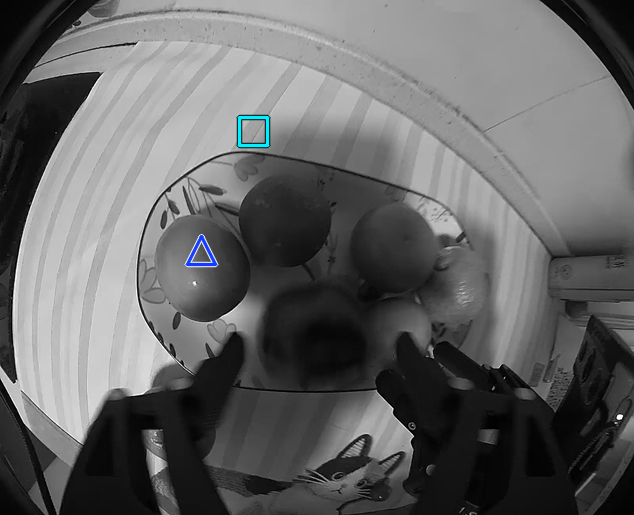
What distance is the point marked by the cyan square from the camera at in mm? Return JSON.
{"value_mm": 175}
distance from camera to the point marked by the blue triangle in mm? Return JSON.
{"value_mm": 113}
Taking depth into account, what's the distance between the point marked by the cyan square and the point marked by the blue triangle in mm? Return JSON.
{"value_mm": 122}
